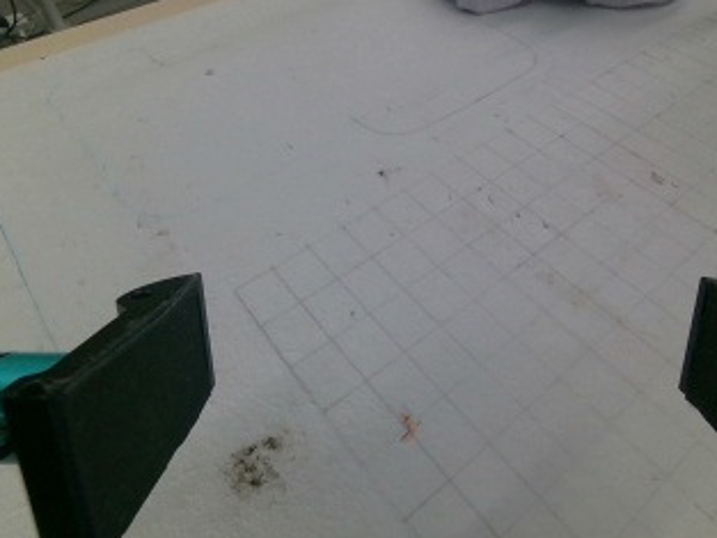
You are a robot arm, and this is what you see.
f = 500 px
How far is the surface at (429, 170) from the surface at (53, 21) (meters)? Answer in JSON. Answer: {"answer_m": 1.843}
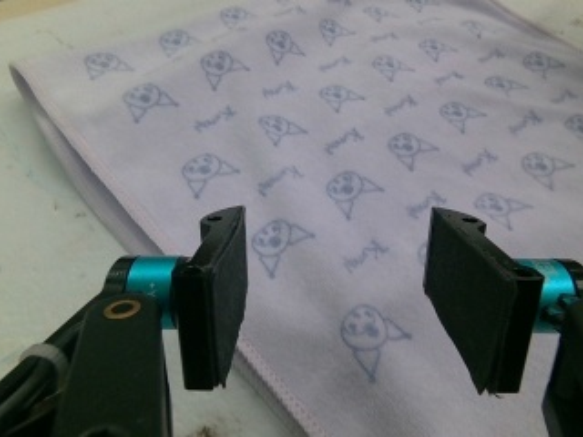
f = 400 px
How far is the surface at (511, 337) from the cloth seen at (341, 173) (meters)? Answer in JSON. Answer: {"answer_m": 0.162}
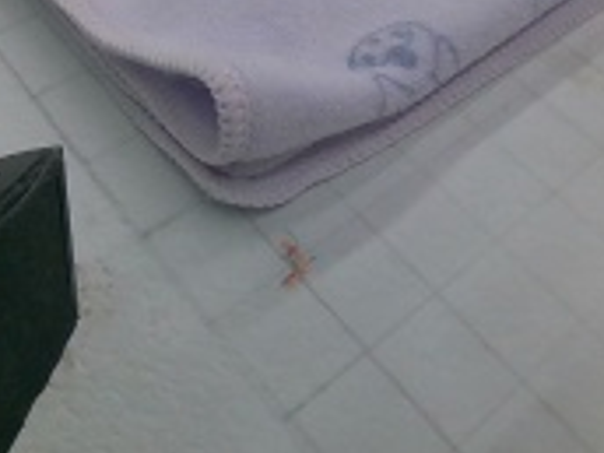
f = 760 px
How far is the small reddish fleck seen at (296, 261) from the surface at (135, 247) (meters)? Answer in JSON. Answer: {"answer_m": 0.034}
